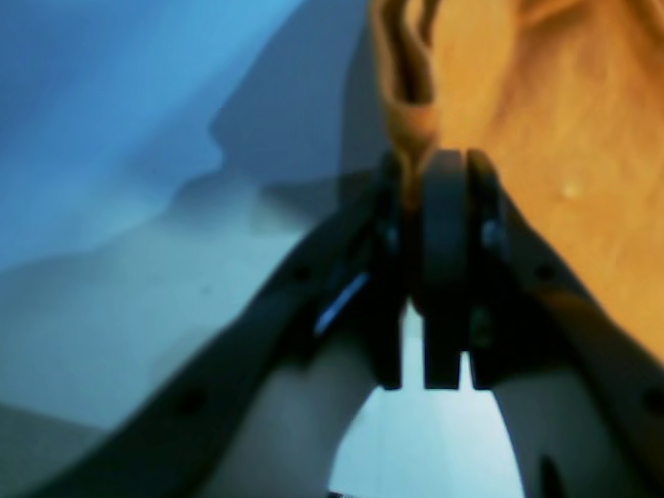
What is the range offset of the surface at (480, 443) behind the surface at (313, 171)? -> 0.023 meters
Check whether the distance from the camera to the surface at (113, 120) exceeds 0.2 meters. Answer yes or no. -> no
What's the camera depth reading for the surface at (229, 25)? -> 0.133 meters
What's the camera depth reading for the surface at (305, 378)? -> 0.079 meters
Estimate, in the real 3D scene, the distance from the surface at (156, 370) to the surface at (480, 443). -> 0.094 meters
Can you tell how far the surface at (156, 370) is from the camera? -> 0.146 meters
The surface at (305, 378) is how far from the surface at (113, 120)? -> 0.085 meters
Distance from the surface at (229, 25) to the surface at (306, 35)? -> 0.018 meters
